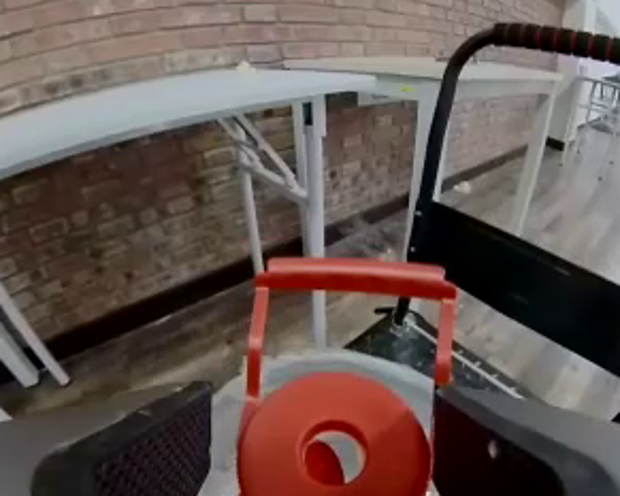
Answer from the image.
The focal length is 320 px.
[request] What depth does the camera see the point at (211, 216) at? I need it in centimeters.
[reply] Depth: 104 cm.
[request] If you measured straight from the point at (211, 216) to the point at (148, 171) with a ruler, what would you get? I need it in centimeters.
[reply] They're about 26 cm apart.
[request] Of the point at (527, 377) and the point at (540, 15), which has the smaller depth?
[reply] Looks like the point at (527, 377).
